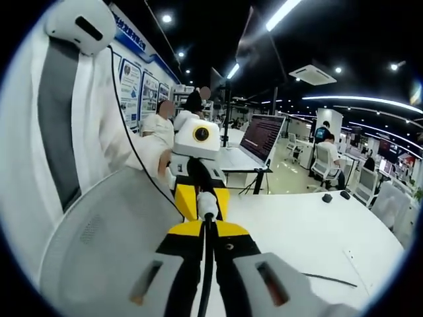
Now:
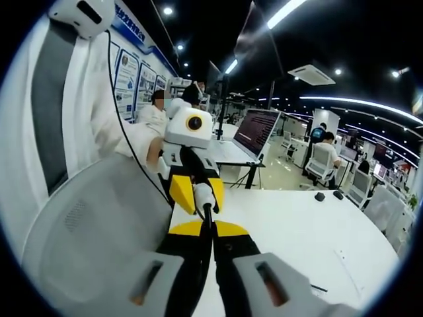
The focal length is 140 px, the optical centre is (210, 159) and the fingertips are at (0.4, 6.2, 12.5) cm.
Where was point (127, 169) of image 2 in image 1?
[138, 182]
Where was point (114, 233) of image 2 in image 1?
[128, 244]
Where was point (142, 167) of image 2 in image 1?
[152, 179]
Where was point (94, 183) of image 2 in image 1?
[106, 198]
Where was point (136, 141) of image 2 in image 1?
[146, 155]
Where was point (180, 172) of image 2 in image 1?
[185, 182]
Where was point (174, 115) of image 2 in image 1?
[180, 127]
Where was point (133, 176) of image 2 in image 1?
[143, 188]
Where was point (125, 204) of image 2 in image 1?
[138, 216]
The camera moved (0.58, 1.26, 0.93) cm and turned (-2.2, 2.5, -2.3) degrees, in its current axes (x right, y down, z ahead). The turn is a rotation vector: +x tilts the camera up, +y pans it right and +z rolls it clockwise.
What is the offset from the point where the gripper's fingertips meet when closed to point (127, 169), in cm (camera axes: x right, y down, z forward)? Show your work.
In image 1: (138, 182)
Lens distortion: too large to triangulate
Estimated depth ≈ 28.1 cm
Right of the camera ≈ -19.2 cm
Down from the camera ≈ 2.3 cm
Offset = (right, down, depth) - fingertips = (-19.2, 2.3, 28.1) - (0.4, 6.2, 12.5) = (-19.6, -3.9, 15.6) cm
Between the fingers? no
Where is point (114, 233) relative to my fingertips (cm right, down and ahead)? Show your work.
In image 1: (128, 244)
Lens distortion: too large to triangulate
Estimated depth ≈ 19.3 cm
Right of the camera ≈ -18.6 cm
Down from the camera ≈ 14.3 cm
Offset = (right, down, depth) - fingertips = (-18.6, 14.3, 19.3) - (0.4, 6.2, 12.5) = (-19.0, 8.1, 6.8) cm
Between the fingers? no
